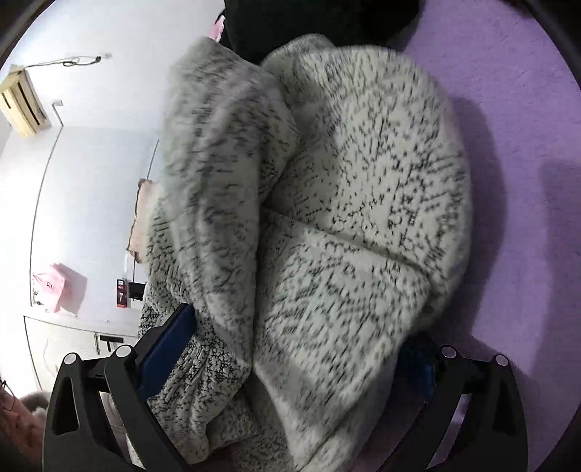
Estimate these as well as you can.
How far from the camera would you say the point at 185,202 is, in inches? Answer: approximately 3.4 inches
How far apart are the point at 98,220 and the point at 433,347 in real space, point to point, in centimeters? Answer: approximately 203.2 centimeters
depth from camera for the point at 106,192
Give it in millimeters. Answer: approximately 1359 millimeters
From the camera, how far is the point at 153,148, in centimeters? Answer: approximately 158.2 centimeters
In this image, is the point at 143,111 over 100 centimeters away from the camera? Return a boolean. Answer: true
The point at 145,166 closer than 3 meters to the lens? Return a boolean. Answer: true
